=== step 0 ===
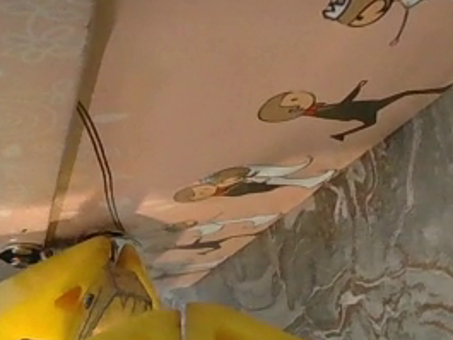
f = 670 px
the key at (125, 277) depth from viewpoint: 152 mm
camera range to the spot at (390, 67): 114 mm
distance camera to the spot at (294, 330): 203 mm
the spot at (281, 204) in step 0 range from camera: 188 mm
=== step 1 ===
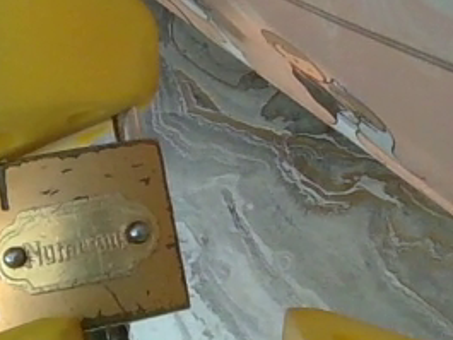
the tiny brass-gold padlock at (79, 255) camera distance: 94 mm
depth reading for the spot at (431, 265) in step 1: 146 mm
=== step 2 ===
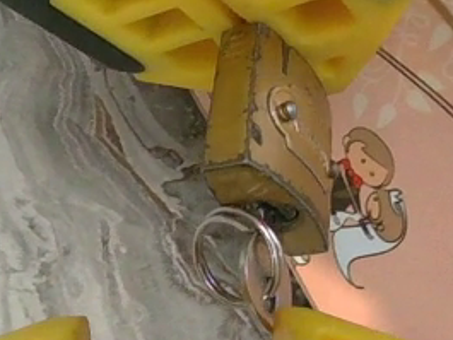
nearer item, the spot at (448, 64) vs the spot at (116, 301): The spot at (448, 64)
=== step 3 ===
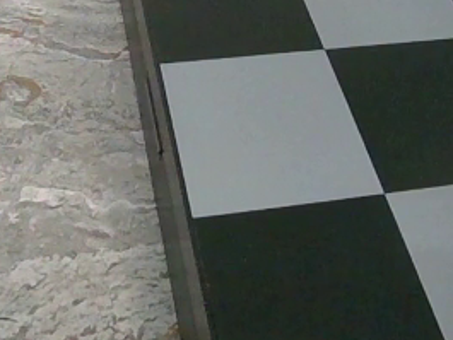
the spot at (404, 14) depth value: 170 mm
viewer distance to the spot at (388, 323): 125 mm
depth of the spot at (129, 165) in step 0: 133 mm
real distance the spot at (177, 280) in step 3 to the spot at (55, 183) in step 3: 46 mm
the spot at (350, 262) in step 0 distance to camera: 169 mm
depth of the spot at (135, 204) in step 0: 156 mm
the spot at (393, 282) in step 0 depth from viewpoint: 153 mm
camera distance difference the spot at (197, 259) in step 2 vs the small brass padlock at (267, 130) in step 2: 80 mm
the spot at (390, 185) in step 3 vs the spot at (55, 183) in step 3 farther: The spot at (55, 183) in step 3
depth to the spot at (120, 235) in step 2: 175 mm
